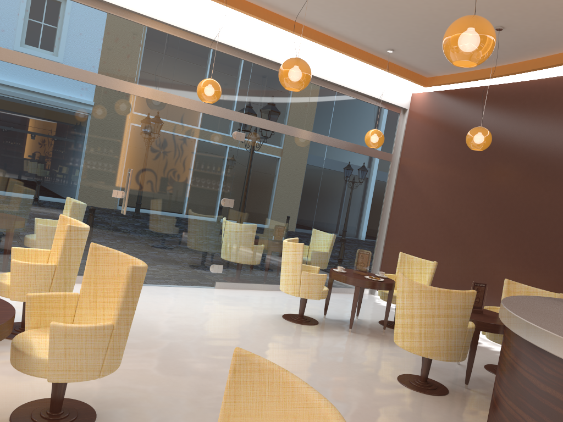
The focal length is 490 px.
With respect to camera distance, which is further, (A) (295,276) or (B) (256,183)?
(B) (256,183)

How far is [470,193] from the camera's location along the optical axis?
25.2 ft

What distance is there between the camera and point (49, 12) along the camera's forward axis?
5658 mm

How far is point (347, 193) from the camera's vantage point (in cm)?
851

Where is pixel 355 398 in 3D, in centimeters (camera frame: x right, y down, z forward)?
(61, 155, 402)

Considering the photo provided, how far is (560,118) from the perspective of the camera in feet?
21.5

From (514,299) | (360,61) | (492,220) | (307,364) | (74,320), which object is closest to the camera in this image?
(74,320)

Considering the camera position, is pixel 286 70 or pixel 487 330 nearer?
pixel 286 70

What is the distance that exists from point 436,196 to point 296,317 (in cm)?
351

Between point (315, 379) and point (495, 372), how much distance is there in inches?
94.4

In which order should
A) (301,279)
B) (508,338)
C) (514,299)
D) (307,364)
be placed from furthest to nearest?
(301,279) > (307,364) > (514,299) > (508,338)

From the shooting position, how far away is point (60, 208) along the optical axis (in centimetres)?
599

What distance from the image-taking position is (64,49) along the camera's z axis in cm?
579

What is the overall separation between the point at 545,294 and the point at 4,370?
5419 mm

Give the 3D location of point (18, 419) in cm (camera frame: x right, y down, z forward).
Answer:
(-152, 121, 282)

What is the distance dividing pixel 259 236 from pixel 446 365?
133 inches

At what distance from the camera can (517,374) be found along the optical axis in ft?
9.09

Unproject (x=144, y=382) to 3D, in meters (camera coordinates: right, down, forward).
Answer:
(-1.02, 1.28, 3.64)

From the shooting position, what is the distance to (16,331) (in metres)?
4.16

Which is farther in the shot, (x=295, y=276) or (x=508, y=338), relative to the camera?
(x=295, y=276)

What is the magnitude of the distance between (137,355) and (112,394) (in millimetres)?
777

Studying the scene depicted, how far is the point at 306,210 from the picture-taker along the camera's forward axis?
26.5 ft

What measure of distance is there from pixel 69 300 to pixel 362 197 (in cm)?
627
